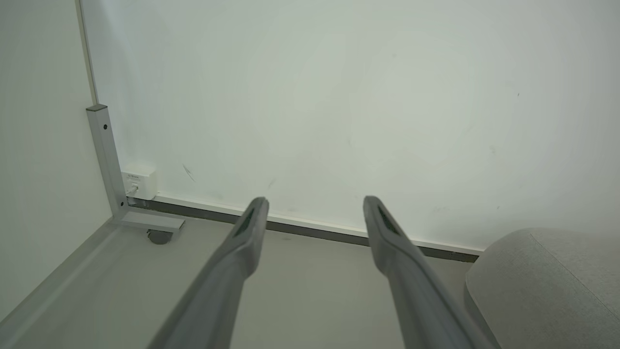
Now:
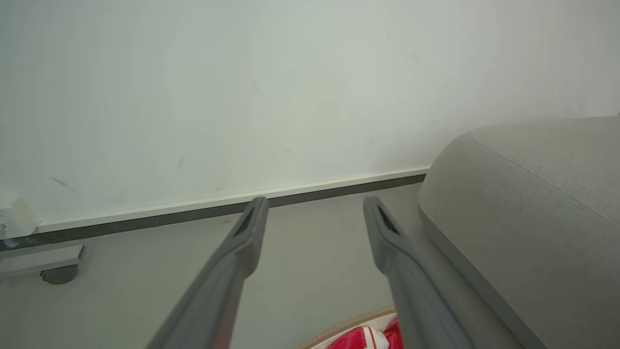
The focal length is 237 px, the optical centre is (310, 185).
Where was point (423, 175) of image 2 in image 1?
[476, 256]
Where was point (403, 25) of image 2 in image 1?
[487, 122]
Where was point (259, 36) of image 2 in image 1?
[365, 107]
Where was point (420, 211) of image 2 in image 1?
[465, 289]
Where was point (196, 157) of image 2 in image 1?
[285, 181]
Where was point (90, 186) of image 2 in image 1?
[204, 179]
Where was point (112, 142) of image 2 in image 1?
[232, 153]
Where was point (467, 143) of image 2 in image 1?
[526, 239]
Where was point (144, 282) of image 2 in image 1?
hidden
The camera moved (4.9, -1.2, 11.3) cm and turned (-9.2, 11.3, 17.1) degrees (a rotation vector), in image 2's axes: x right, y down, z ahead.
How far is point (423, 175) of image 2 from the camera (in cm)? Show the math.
Same point in image 1: (476, 256)
Lens distortion: small
Corrected for the turn = (476, 256) rotated by (9.2, -11.3, -17.1) degrees = (419, 173)
Shift in x = 419 − 423 = -4 px, too small to triangulate
Depth ≈ 88.9 cm
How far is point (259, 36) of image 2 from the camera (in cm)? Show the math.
Same point in image 1: (365, 107)
Lens distortion: small
Corrected for the turn = (365, 107) rotated by (9.2, -11.3, -17.1) degrees = (288, 57)
Shift in x = 288 − 259 = 29 px
Pixels from centre = 288 − 310 = -22 px
Depth = (focal length × move right − pixels from centre × move ahead) / shift = (237 × 4.9 − (-22) × 11.3) / 29 = (1161.3 − (-248.6)) / 29 = 1409.9 / 29 = 48.6 cm
